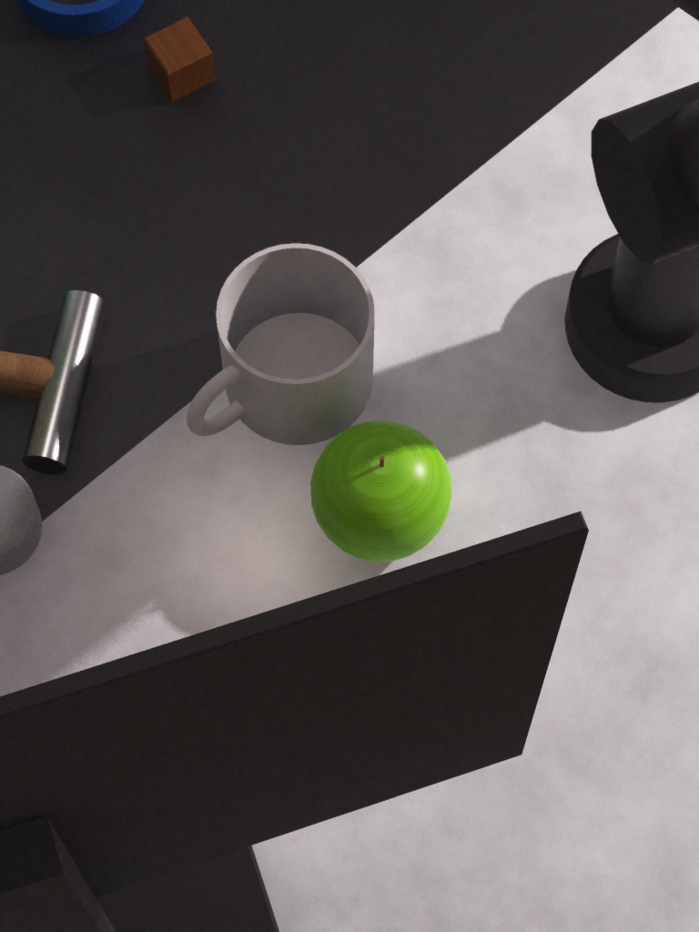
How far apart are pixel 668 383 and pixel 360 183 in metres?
0.24

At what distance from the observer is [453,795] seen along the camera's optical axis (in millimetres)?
1105

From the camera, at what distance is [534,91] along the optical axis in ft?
4.22

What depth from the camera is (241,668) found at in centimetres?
73.4

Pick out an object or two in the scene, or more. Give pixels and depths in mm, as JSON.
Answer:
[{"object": "cube", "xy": [179, 58], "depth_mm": 1259}]

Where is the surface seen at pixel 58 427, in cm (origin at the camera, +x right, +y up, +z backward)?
(-17.0, 2.3, -116.6)

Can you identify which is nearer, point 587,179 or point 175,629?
point 175,629

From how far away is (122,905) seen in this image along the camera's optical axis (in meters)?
1.07

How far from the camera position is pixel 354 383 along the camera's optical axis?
1146 mm

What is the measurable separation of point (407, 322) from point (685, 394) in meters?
0.17

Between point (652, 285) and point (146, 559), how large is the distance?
1.081ft

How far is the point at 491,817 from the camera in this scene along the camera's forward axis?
3.610ft

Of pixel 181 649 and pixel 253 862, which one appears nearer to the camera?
pixel 181 649

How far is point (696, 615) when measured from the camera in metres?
1.15

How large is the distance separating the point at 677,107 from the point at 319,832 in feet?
1.42

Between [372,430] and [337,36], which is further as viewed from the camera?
[337,36]

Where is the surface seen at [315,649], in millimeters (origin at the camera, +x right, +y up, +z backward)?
(-13, -68, -743)

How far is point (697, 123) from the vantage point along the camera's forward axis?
96.7 centimetres
